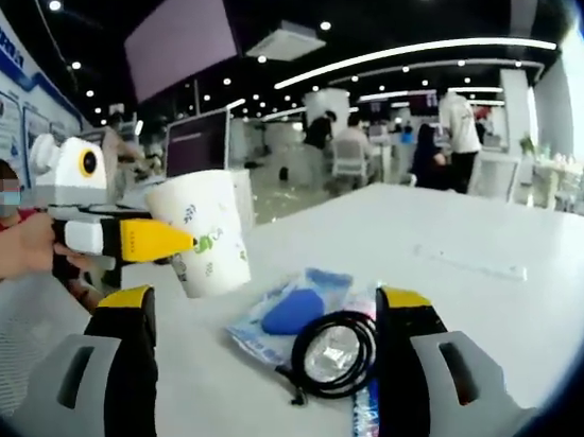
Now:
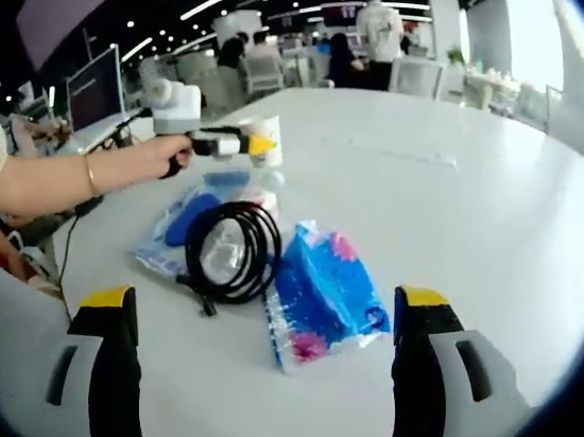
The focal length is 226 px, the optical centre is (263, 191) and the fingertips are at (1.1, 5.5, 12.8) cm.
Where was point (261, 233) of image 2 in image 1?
[371, 345]
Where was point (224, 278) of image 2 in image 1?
[326, 377]
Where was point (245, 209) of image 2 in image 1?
[360, 320]
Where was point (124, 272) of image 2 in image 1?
[214, 346]
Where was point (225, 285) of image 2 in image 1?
[326, 383]
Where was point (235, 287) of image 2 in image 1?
[333, 386]
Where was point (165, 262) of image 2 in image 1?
[263, 349]
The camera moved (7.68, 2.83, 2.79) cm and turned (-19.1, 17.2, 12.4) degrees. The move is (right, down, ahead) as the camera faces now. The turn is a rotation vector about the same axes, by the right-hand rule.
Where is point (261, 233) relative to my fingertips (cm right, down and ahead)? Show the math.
In image 1: (371, 345)
Lens distortion: too large to triangulate
Depth ≈ 21.3 cm
Right of the camera = (x − centre x) × depth ÷ focal length = (261 − 263) × 21.3 ÷ 226 = -0.2 cm
Down from the camera = (y − centre y) × depth ÷ focal length = (233 − 191) × 21.3 ÷ 226 = 4.0 cm
Offset = (right, down, depth) − fingertips = (-0.2, 4.0, 21.3) − (1.1, 5.5, 12.8) = (-1.3, -1.5, 8.5) cm
Between the fingers? no
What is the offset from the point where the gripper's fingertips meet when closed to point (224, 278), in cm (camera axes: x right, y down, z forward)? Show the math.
In image 1: (326, 377)
Lens distortion: too large to triangulate
Depth ≈ 21.5 cm
Right of the camera ≈ -4.0 cm
Down from the camera ≈ 8.8 cm
Offset = (right, down, depth) − fingertips = (-4.0, 8.8, 21.5) − (1.1, 5.5, 12.8) = (-5.1, 3.3, 8.7) cm
Between the fingers? no
